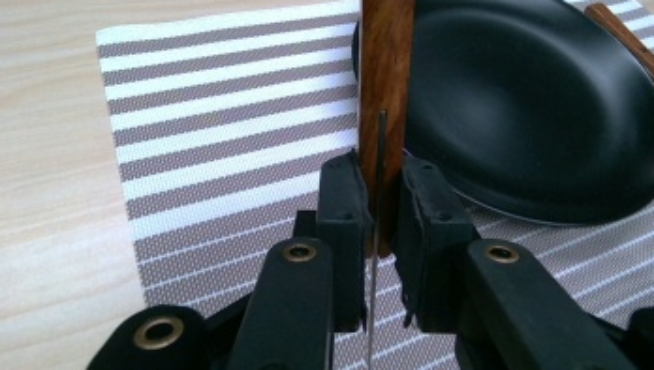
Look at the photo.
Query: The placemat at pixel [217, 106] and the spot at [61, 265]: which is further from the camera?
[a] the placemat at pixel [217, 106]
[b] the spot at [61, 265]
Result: [a] the placemat at pixel [217, 106]
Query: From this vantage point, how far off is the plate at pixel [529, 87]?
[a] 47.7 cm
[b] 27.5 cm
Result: [b] 27.5 cm
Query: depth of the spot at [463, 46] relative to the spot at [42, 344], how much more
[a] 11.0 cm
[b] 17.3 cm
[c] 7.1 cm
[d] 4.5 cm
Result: [a] 11.0 cm
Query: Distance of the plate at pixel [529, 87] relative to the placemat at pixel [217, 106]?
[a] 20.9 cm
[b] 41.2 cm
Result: [a] 20.9 cm
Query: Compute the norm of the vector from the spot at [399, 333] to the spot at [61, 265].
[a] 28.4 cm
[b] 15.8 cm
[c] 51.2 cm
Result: [b] 15.8 cm
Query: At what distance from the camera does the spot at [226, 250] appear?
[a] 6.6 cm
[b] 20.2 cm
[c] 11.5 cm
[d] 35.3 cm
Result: [b] 20.2 cm
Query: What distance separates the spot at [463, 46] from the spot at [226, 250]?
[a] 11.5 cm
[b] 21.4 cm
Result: [b] 21.4 cm
